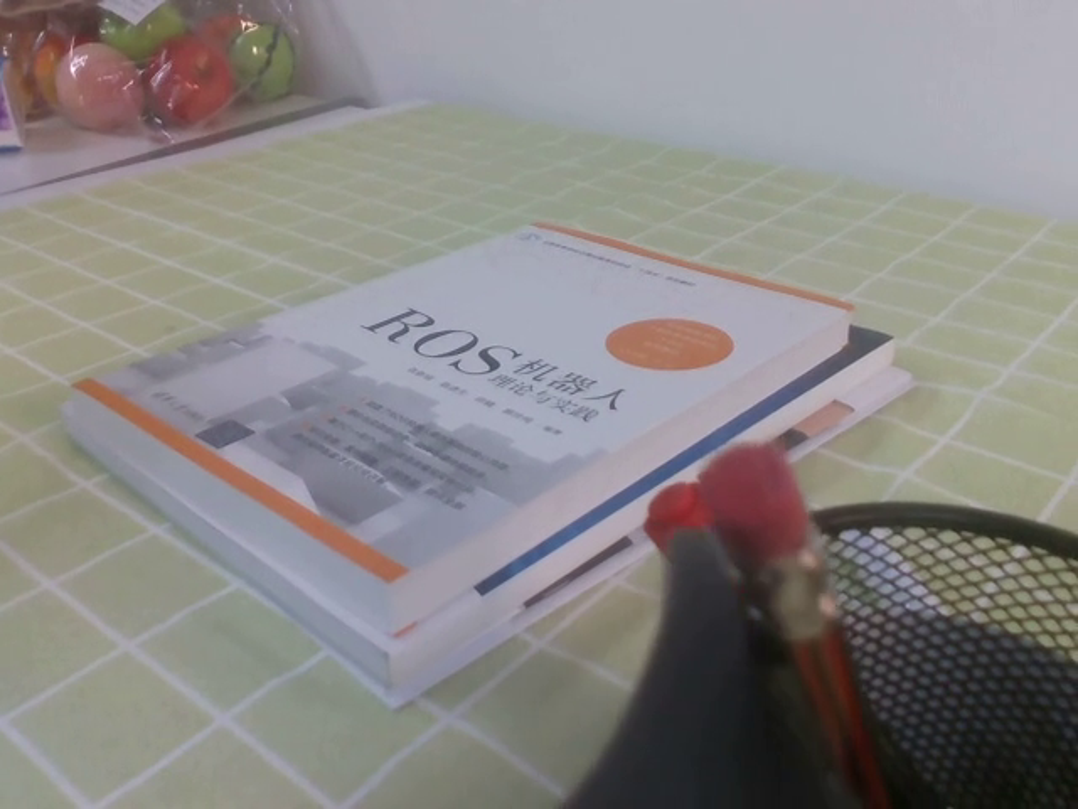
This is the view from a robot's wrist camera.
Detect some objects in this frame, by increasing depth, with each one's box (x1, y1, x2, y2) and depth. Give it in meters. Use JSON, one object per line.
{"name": "white book", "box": [69, 335, 910, 706], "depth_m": 0.286}
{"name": "white book", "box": [69, 226, 851, 634], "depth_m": 0.346}
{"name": "plastic fruit bag", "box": [35, 0, 300, 138], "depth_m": 0.922}

